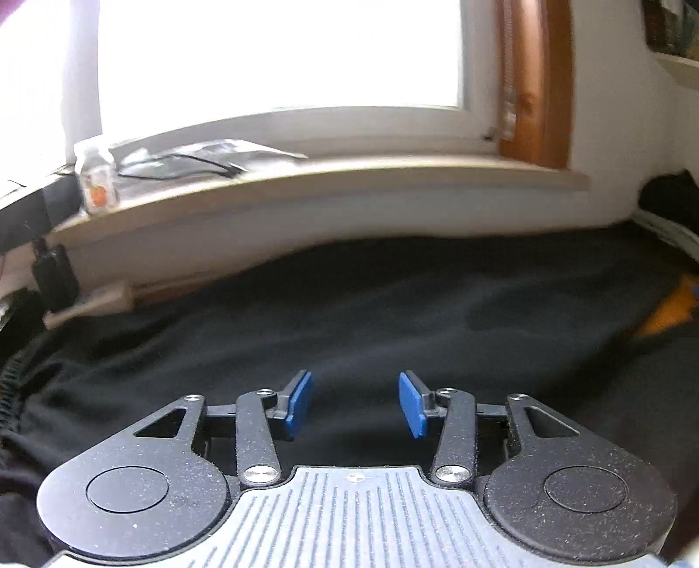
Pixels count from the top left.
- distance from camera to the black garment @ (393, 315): 28 centimetres.
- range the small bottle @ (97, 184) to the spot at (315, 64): 34 centimetres.
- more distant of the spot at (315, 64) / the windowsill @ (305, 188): The spot at (315, 64).
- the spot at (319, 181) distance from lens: 33 centimetres.
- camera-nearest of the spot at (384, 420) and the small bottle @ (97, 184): The spot at (384, 420).
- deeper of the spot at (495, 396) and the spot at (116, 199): The spot at (116, 199).
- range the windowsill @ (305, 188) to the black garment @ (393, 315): 16 centimetres.
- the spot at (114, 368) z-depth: 21 centimetres.
